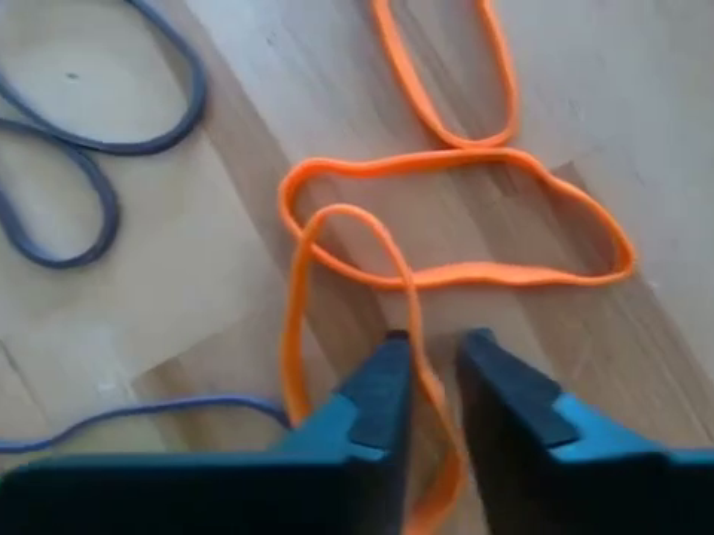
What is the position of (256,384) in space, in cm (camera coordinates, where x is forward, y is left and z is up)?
(10.9, 2.2, -2.6)

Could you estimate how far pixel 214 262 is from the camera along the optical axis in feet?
0.357

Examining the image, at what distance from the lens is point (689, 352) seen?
0.100 meters

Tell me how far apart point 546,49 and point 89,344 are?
119 millimetres

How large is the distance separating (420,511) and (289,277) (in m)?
0.060

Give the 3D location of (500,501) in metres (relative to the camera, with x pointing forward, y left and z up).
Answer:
(0.074, -0.023, -0.037)

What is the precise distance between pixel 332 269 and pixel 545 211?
4.8 centimetres

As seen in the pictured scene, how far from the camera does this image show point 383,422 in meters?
0.064

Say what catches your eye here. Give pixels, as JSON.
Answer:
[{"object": "orange rubber band", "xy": [452, 223]}]

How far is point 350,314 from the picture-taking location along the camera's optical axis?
0.107 metres

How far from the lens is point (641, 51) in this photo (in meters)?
0.098

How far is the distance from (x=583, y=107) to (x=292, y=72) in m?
0.063

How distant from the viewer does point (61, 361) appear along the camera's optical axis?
11.3 centimetres

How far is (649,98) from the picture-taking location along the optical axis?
3.89 inches

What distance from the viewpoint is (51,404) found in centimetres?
11.4
